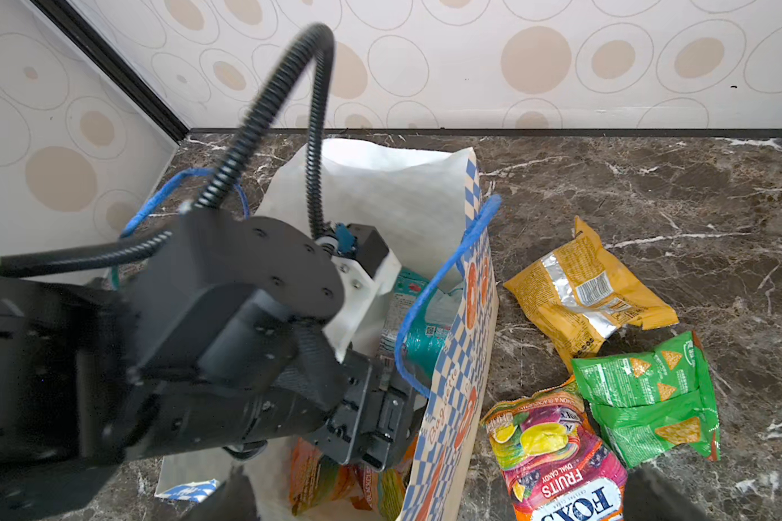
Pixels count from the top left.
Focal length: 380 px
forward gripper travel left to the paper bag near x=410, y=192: 281 millimeters
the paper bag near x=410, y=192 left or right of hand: left
